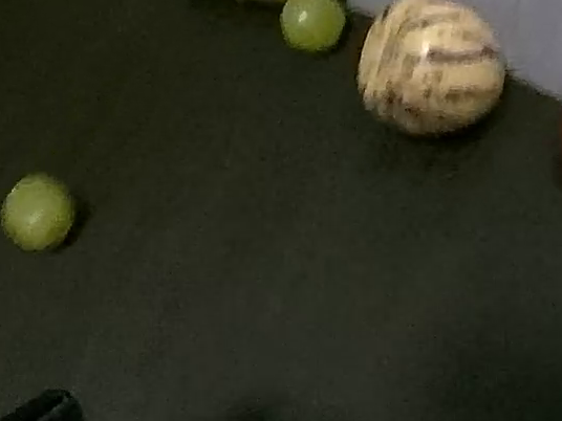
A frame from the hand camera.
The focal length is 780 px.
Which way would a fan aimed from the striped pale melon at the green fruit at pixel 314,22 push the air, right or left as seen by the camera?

left

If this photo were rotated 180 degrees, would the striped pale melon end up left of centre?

yes

